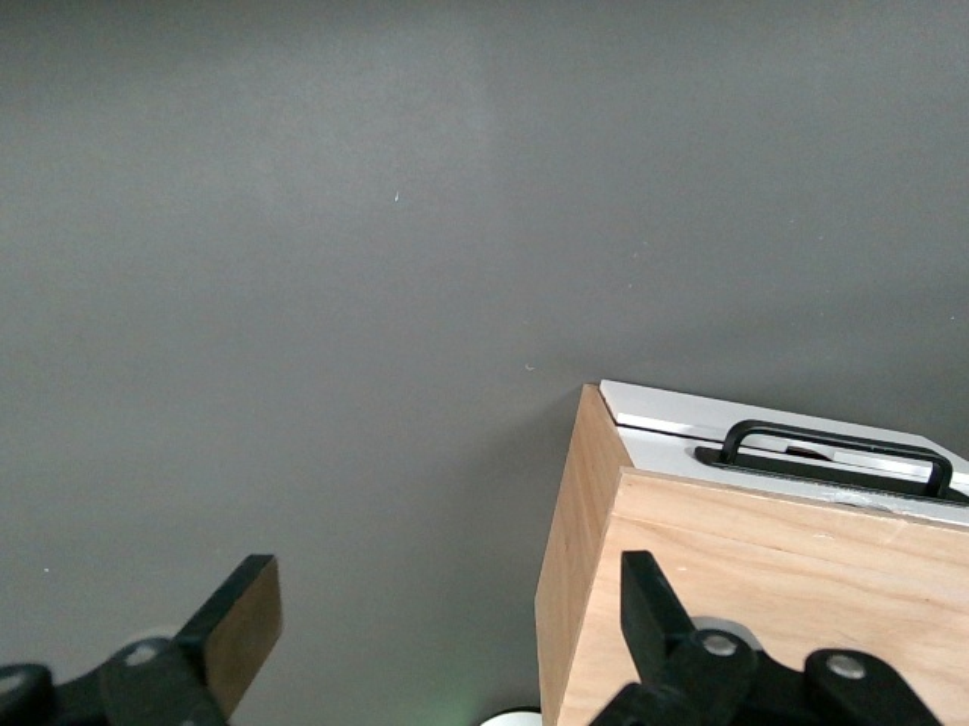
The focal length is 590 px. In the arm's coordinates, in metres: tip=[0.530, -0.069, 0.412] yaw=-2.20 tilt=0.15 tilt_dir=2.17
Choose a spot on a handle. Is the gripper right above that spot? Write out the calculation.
Handle: pixel (940, 477)
Spot straight below the gripper: (499, 335)
Error right in the picture ≈ 0.325 m
Error up in the picture ≈ -0.079 m
Picture right, in the arm's axes = (cos(yaw), sin(yaw)) = (cos(-2.20), sin(-2.20)) = (-0.589, -0.808)
Picture up, in the arm's axes = (-sin(yaw), cos(yaw)) = (0.808, -0.589)
Move = error right × picture right + error up × picture up = 0.325 × (-0.589, -0.808) + (-0.079) × (0.808, -0.589) = (-0.255, -0.216) m
New position = tip + move = (0.530, -0.069) + (-0.255, -0.216) = (0.275, -0.285) m
Length of the move = √((-0.255)² + (-0.216)²) = 0.334 m
Lined up (within 0.02 m)? 0.334 ≥ 0.02, so no
